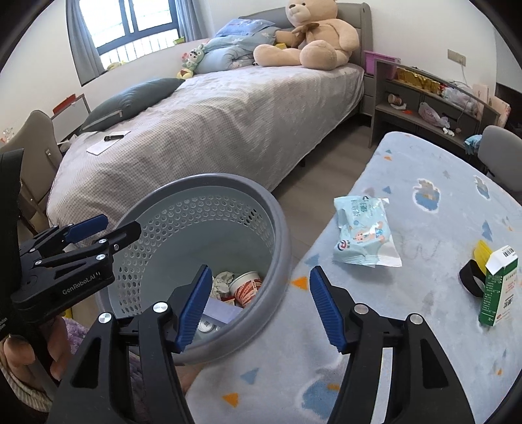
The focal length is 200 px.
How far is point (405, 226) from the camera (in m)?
0.213
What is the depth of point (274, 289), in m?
0.163
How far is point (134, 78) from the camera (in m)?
1.170
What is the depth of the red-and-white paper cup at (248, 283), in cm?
40.0
